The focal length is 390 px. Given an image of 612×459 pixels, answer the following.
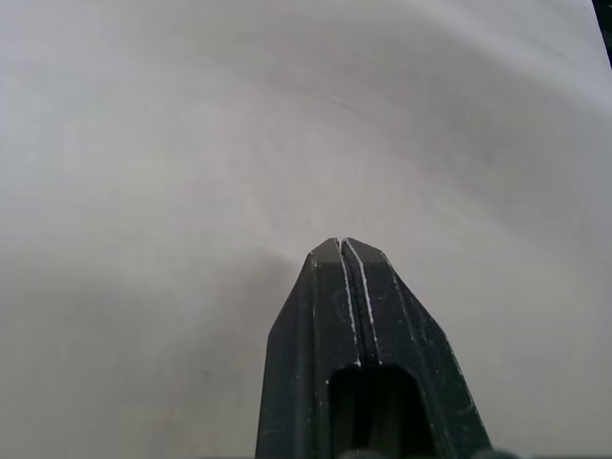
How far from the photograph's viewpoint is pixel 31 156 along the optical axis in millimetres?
117

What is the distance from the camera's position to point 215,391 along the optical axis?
9.8 cm

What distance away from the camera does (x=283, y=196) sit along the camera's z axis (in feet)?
0.440

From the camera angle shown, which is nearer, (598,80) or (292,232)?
(292,232)

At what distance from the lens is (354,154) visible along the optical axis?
0.507 feet

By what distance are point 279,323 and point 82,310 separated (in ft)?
0.197

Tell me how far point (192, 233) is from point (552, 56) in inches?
10.68

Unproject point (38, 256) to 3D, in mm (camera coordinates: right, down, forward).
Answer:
(-70, 7, 103)

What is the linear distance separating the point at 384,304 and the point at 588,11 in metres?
0.392

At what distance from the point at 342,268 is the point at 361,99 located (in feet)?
0.396

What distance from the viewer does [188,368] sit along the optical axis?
9.9 centimetres

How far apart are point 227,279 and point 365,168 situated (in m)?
0.071

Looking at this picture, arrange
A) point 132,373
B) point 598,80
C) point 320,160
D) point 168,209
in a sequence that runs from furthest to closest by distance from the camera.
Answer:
point 598,80 > point 320,160 > point 168,209 > point 132,373

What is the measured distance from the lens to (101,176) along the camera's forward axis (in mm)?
120

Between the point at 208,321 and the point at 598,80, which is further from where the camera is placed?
the point at 598,80

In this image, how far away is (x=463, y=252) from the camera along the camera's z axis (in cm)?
14.3

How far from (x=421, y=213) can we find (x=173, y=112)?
98 millimetres

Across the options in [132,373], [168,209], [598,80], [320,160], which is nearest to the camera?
[132,373]

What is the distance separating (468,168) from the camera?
0.557 ft

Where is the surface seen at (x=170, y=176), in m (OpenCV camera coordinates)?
(-0.043, -0.017, 0.126)

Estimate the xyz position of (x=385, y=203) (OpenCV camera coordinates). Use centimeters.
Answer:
(3.0, -1.0, 14.6)

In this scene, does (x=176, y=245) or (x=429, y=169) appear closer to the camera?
(x=176, y=245)

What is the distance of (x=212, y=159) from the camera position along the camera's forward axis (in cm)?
13.4
